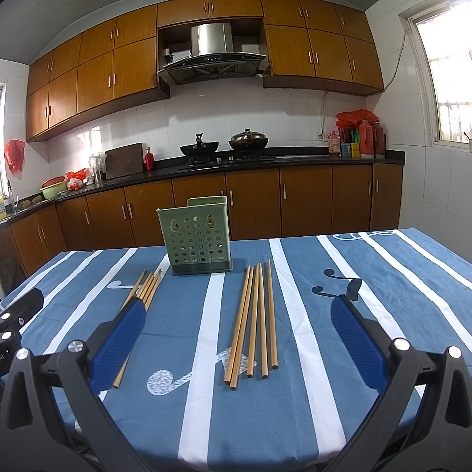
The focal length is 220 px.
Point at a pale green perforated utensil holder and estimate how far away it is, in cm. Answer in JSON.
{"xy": [195, 231], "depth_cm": 42.2}
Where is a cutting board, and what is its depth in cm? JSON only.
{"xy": [126, 159], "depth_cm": 187.8}
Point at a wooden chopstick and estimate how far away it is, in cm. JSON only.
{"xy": [243, 297], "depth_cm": 36.2}
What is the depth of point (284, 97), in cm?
181.6
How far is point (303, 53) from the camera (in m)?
1.344
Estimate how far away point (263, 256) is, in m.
0.506
